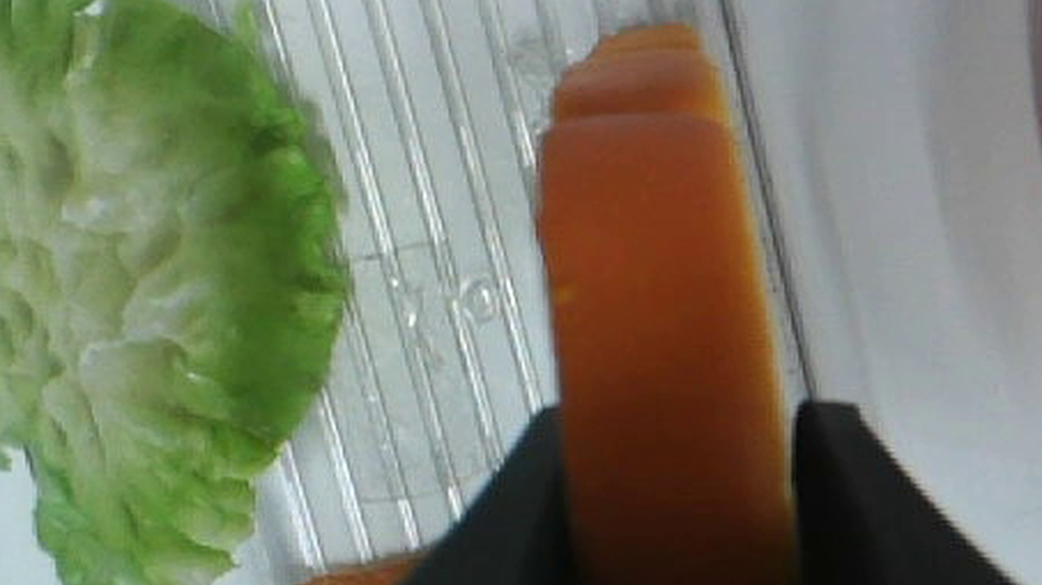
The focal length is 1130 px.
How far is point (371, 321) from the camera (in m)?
0.236
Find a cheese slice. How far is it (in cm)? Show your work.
Pixel: (663, 346)
Opposite edges: (562, 425), (779, 402)
Size in the image = sqrt((779 - 562)^2 + (425 - 402)^2) = 218 px
Actual size: about 1.7 cm
Distance from the camera = focal length * actual size / size in the image = 1130 * 1.7 / 218 = 8.8 cm
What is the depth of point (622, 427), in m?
0.089
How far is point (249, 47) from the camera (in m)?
0.229
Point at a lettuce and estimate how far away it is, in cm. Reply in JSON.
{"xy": [152, 282], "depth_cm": 21.4}
